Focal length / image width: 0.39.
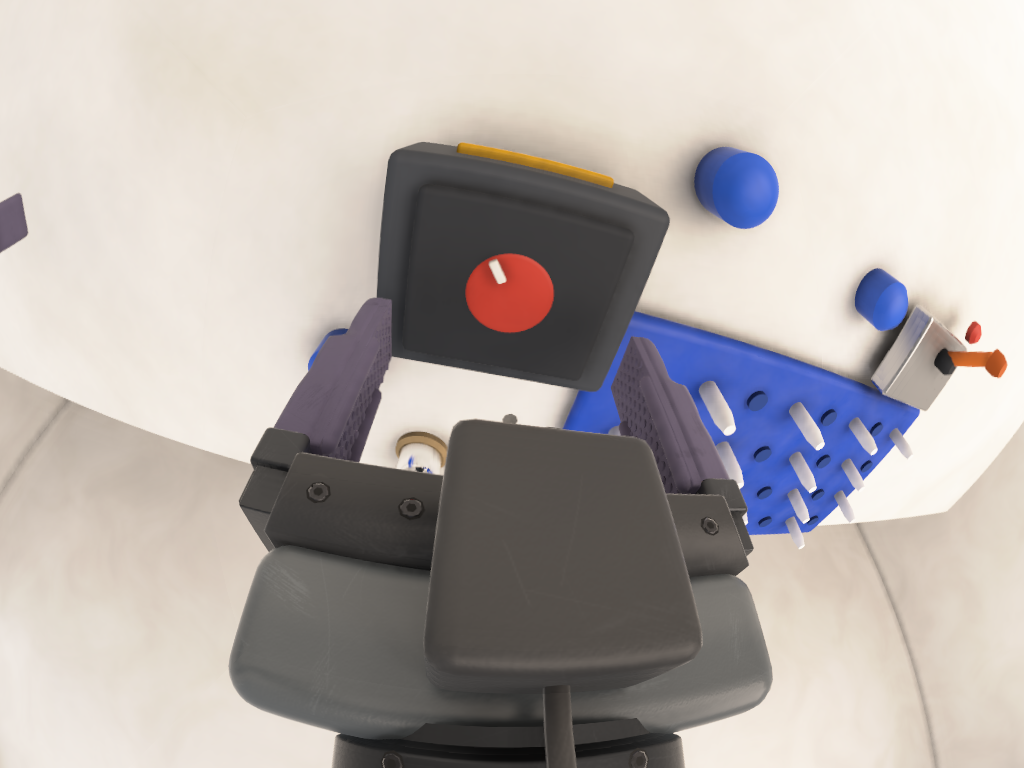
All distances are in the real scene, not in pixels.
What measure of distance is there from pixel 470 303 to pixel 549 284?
3.7 centimetres

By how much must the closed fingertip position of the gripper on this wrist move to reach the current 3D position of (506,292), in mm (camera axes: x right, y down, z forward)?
(-1, -25, 16)

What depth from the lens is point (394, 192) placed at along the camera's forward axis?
151mm

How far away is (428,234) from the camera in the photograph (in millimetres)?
156

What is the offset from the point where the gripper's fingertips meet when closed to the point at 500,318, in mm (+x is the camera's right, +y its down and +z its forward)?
(-4, -15, 24)

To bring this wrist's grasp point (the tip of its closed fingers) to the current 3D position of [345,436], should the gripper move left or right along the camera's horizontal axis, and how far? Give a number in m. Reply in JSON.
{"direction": "left", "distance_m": 0.046}

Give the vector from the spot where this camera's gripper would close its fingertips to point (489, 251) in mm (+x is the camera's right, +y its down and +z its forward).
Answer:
(-8, -41, 4)

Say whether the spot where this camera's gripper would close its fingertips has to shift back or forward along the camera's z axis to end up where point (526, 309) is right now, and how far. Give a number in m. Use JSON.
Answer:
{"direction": "forward", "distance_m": 0.021}

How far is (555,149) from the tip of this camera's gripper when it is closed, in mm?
139

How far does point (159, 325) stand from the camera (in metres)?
0.279

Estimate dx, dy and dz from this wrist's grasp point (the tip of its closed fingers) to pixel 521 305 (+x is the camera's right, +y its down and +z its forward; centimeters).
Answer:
(0.5, -2.0, 2.0)

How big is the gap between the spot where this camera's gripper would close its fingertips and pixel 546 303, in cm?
3.3

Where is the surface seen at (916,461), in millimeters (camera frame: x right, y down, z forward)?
(718, 138, 427)

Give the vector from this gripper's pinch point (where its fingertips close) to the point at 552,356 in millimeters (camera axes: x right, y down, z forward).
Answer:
(21, 2, 38)

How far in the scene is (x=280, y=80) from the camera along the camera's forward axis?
169 mm

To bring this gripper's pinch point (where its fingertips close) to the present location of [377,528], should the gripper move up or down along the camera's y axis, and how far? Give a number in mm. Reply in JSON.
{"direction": "down", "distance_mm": 40}

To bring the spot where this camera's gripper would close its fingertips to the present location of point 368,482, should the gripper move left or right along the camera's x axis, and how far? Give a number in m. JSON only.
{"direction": "left", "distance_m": 0.026}

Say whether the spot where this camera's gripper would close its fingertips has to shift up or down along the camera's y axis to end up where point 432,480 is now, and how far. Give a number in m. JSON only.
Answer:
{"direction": "down", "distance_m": 0.034}

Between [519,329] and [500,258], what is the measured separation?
0.037 m

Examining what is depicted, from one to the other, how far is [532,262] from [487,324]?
0.037 meters
